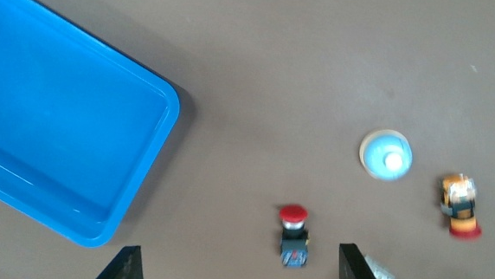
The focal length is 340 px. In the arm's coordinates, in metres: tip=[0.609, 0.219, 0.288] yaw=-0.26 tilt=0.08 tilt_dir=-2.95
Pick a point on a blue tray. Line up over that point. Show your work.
Blue tray: pixel (79, 119)
Spot straight below the gripper: (268, 139)
Gap right in the picture ≈ -0.261 m
Gap up in the picture ≈ 0.030 m
Picture right, in the arm's axes = (cos(yaw), sin(yaw)) = (cos(-0.26), sin(-0.26)) = (0.966, -0.257)
Picture up, in the arm's axes = (-sin(yaw), cos(yaw)) = (0.257, 0.966)
Move = gap right × picture right + gap up × picture up = -0.261 × (0.966, -0.257) + 0.030 × (0.257, 0.966) = (-0.244, 0.096) m
New position = tip + move = (0.609, 0.219) + (-0.244, 0.096) = (0.365, 0.315) m
Length of the move = √((-0.244)² + 0.096²) = 0.262 m
Lined up already (within 0.02 m)? 0.262 ≥ 0.02, so no
